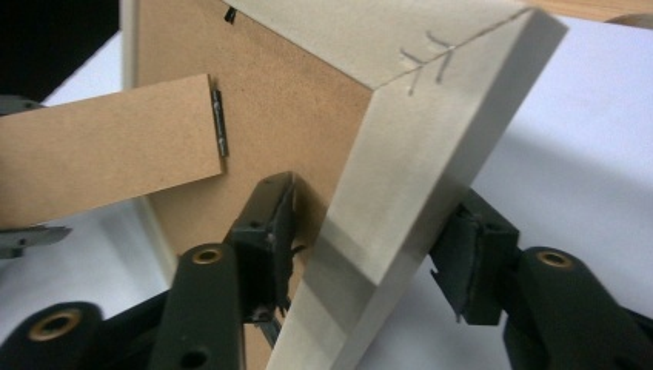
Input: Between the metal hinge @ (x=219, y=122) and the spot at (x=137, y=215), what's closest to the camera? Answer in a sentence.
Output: In this photo, of the metal hinge @ (x=219, y=122) and the spot at (x=137, y=215), the one closer to the camera is the metal hinge @ (x=219, y=122).
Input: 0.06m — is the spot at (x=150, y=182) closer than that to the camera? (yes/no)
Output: no
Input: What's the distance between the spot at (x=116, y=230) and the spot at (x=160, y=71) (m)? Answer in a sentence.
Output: A straight line from the spot at (x=116, y=230) to the spot at (x=160, y=71) would be 0.149m long.
